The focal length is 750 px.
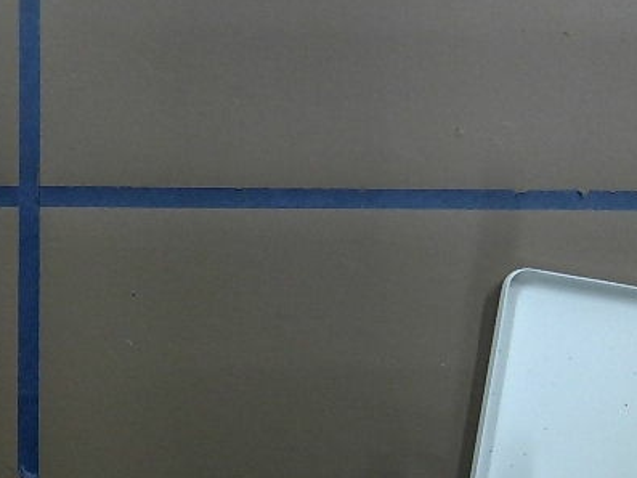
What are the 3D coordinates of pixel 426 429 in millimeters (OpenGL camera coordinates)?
(52, -92, -357)

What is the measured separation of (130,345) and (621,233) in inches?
9.60

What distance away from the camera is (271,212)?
0.36 m

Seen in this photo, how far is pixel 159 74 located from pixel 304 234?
0.337 ft

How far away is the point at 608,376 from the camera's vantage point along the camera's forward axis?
0.36 m

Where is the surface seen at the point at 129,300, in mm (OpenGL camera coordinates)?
(-90, -29, -354)

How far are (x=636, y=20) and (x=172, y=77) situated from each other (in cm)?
22.7

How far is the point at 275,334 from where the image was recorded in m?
0.36

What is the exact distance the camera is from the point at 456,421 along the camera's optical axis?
358 mm

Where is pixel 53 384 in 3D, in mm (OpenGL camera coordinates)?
(-126, -69, -350)

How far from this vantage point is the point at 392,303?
1.181ft

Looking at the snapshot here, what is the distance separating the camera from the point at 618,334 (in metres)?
0.36

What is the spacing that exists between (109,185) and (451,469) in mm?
214

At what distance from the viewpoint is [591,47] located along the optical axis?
1.218 ft

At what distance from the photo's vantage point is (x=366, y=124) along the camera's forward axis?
0.36 m

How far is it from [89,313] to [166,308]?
0.120 feet

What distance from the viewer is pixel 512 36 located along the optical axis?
1.213 feet

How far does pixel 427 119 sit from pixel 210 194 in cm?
11.1
